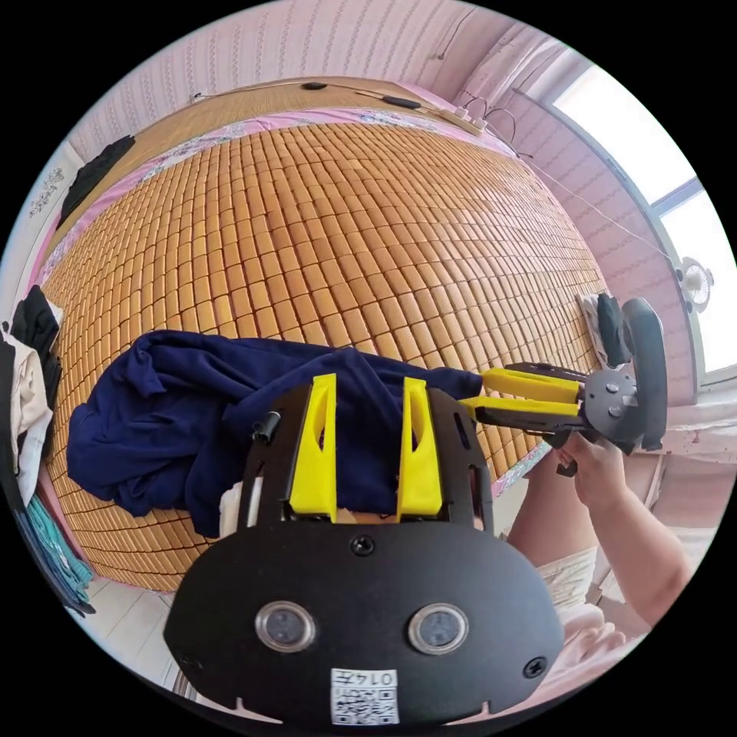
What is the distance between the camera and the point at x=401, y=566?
That's 1.6 in.
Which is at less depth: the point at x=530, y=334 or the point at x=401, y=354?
Should be the point at x=401, y=354.
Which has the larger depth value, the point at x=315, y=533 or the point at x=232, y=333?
The point at x=232, y=333, by depth.
